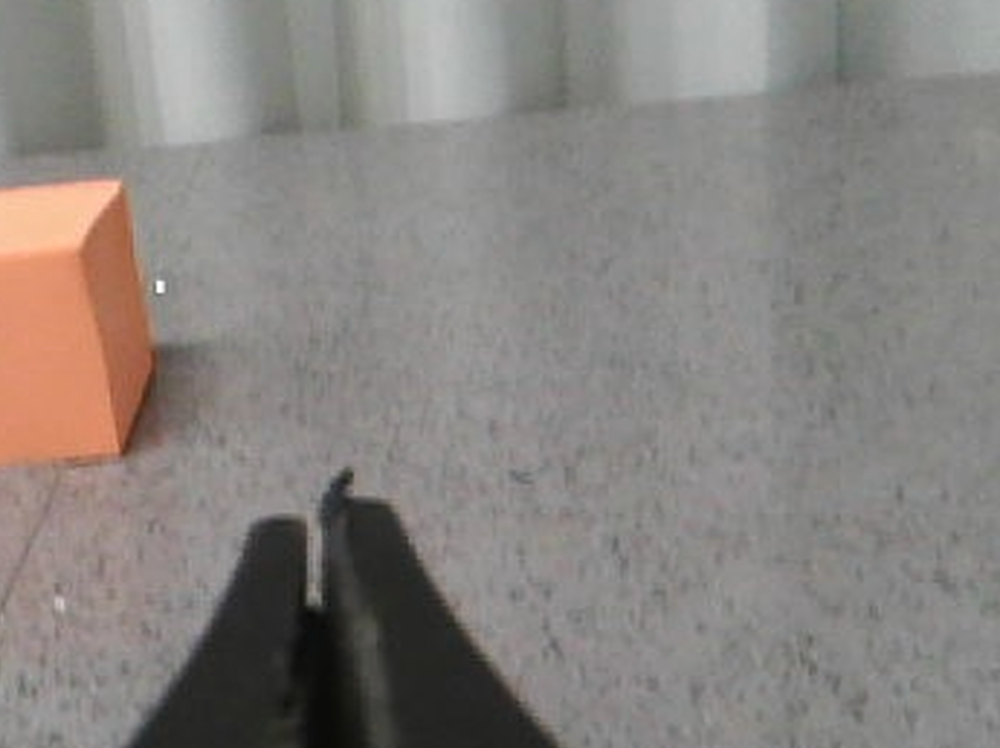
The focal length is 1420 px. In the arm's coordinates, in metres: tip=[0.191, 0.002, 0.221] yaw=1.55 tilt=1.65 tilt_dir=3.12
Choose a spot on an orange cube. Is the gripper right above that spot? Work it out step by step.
Orange cube: pixel (10, 323)
Spot straight below the gripper: below the image
Offset right in the image ≈ -0.090 m
Offset up in the image ≈ 0.260 m
Image right, in the arm's axes = (cos(yaw), sin(yaw)) = (cos(1.55), sin(1.55)) = (0.021, 1.000)
Image up, in the arm's axes = (-sin(yaw), cos(yaw)) = (-1.000, 0.021)
Move = offset right × image right + offset up × image up = -0.090 × (0.021, 1.000) + 0.260 × (-1.000, 0.021) = (-0.262, -0.085) m
Goal = tip + move = (0.191, 0.002) + (-0.262, -0.085) = (-0.071, -0.083) m
Length of the move = √((-0.262)² + (-0.085)²) = 0.275 m
Lined up (within 0.02 m)? 0.275 ≥ 0.02, so no
